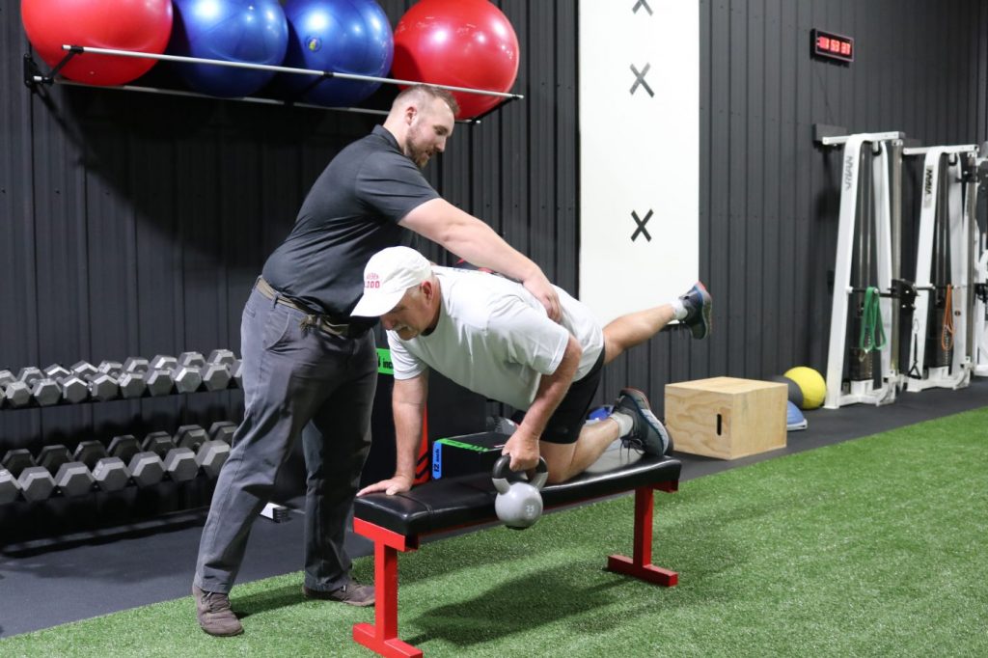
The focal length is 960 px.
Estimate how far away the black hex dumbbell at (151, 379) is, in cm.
336.9
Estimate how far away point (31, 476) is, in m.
3.10
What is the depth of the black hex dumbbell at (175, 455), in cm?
337.9
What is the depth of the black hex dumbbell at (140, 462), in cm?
330.9
